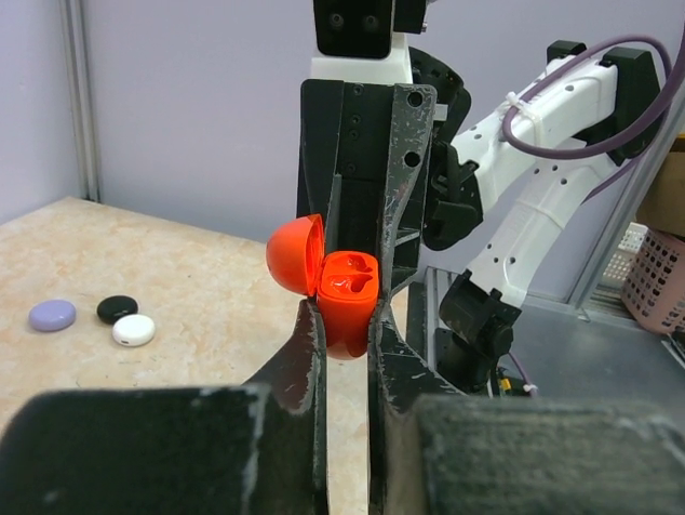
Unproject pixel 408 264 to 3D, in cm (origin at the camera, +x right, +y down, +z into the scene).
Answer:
(3.6, 0.4, 23.1)

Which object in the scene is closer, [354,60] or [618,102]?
[354,60]

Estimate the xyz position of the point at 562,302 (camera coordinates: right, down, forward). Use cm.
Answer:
(43.0, 8.8, 81.3)

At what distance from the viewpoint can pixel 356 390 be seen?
530 millimetres

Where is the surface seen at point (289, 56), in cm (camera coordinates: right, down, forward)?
(-9.2, -34.4, 72.4)

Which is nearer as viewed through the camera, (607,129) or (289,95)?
(607,129)

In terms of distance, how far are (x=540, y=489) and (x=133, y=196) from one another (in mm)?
996

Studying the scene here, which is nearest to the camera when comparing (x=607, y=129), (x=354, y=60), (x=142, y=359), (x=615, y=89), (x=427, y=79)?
(x=354, y=60)

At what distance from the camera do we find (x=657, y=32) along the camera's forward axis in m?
0.620

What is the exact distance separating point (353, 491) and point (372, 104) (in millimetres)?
363

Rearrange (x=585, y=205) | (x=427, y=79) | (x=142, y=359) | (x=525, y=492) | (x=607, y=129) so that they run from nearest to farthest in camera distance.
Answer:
1. (x=525, y=492)
2. (x=427, y=79)
3. (x=607, y=129)
4. (x=142, y=359)
5. (x=585, y=205)

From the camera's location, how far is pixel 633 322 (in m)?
0.794

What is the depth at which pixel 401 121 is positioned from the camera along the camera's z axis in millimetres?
207

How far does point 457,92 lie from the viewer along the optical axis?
303 mm

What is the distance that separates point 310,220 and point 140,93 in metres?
0.804

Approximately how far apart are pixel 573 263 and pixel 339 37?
2.389 feet

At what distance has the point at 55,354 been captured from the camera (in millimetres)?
493

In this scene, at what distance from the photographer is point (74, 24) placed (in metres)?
0.745

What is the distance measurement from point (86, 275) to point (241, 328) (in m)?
0.258

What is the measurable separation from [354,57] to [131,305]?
47.7 centimetres

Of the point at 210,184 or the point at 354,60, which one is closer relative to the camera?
the point at 354,60

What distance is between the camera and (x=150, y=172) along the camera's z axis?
869 mm

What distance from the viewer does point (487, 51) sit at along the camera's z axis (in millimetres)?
670
